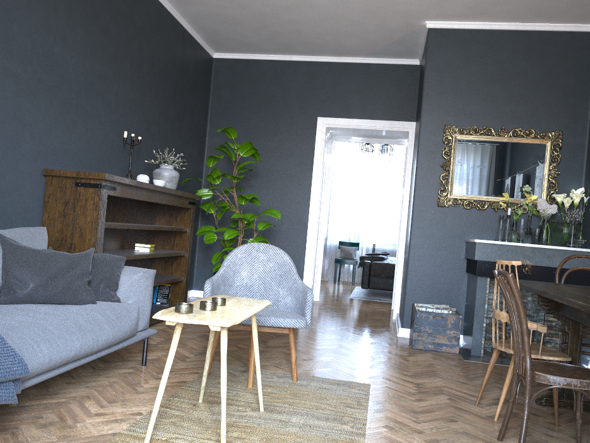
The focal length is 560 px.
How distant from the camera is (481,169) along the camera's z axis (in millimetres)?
5243

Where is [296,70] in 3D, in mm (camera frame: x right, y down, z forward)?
(14, -1804, 6736)

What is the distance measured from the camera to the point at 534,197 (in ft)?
16.7

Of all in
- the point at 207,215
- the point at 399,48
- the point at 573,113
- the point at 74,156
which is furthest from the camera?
the point at 207,215

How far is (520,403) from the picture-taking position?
334 cm

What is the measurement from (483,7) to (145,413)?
14.2 ft

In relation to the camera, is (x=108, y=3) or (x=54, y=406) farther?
(x=108, y=3)

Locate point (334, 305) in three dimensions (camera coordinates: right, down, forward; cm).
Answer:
(51, 108, 718)

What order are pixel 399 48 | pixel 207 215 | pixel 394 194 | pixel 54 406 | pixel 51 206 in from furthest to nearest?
1. pixel 394 194
2. pixel 207 215
3. pixel 399 48
4. pixel 51 206
5. pixel 54 406

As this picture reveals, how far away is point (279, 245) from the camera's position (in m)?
6.70

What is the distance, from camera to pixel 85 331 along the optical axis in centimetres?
261

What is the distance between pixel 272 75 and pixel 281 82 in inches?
5.3

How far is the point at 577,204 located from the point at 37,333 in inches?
174

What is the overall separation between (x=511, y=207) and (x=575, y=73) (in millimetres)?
1362

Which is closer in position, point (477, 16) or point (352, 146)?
point (477, 16)

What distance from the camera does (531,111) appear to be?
521cm

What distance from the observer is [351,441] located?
2.45m

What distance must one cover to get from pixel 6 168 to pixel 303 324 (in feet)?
6.59

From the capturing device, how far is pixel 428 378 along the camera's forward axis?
3.74m

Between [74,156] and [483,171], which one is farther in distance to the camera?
[483,171]

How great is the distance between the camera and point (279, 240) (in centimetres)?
670

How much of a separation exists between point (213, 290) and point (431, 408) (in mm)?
1396

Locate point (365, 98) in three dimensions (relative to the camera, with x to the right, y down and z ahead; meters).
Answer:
(0.83, -1.45, 6.59)
